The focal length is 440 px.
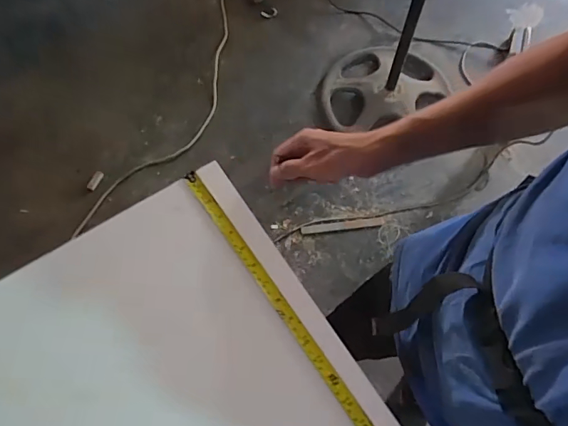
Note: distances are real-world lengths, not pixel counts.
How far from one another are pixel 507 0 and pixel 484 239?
181.6 centimetres

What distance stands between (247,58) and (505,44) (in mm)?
986

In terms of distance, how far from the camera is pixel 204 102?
1735 mm

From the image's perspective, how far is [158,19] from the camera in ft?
5.725

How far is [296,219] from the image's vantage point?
1455mm

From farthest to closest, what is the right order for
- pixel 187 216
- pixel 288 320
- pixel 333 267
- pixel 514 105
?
pixel 333 267, pixel 187 216, pixel 288 320, pixel 514 105

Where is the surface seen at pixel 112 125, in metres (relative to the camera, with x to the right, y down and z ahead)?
(-0.618, -0.318, 1.599)

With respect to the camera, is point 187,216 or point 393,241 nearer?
point 187,216

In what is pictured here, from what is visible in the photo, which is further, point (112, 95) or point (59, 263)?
point (112, 95)

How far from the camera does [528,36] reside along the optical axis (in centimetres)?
169.8

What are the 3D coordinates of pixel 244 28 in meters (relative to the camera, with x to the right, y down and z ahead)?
(-0.155, -0.716, 1.721)

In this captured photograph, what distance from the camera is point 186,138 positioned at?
164.5 cm

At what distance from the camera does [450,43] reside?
5.613 feet

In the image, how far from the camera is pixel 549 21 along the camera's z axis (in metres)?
1.762

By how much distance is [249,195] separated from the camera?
1475mm

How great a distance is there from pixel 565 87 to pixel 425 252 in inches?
9.11

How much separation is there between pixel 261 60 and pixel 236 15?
220 mm

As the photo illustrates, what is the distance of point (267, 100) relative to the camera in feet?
5.469

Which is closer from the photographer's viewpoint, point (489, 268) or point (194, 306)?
point (489, 268)

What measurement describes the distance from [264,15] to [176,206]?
1439mm

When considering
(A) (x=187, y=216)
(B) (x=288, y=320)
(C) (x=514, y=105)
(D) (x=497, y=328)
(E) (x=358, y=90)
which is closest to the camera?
(D) (x=497, y=328)

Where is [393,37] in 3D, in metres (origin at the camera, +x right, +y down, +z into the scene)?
(0.422, -0.676, 1.702)

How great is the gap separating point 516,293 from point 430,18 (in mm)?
1690
